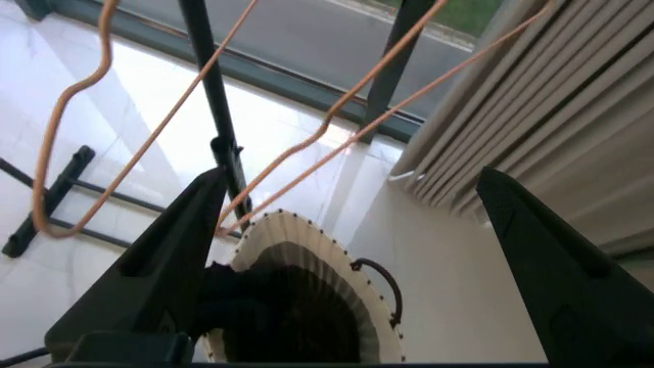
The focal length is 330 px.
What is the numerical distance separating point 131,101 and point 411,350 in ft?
4.481

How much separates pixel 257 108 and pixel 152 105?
40.3cm

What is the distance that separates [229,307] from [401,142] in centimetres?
100.7

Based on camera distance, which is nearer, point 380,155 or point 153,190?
point 153,190

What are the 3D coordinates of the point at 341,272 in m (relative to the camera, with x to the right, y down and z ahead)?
(0.038, 0.208, 0.782)

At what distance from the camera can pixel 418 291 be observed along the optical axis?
114.0 centimetres

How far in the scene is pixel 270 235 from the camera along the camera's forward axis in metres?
0.789

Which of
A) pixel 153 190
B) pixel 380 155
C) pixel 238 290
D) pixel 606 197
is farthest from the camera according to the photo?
pixel 380 155

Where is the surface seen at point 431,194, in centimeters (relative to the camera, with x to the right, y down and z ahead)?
(39.5, 3.9, 123.1)

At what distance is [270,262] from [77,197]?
748mm

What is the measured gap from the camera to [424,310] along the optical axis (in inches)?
43.96

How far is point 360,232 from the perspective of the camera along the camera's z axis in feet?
3.929

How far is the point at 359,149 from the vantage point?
4.425 feet

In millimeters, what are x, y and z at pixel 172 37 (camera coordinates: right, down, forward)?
(-638, -611, 1356)

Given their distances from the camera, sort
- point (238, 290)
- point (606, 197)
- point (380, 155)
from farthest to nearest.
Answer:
point (380, 155)
point (606, 197)
point (238, 290)

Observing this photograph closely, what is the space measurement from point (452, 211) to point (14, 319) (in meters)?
1.451

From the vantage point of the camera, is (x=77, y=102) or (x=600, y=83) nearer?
(x=600, y=83)

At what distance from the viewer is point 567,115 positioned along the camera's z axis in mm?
780

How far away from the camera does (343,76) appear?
1.269 metres

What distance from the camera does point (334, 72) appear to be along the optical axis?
126.9 cm

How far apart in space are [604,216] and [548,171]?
0.298 meters

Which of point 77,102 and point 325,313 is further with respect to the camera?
point 77,102

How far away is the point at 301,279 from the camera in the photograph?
38.97 inches
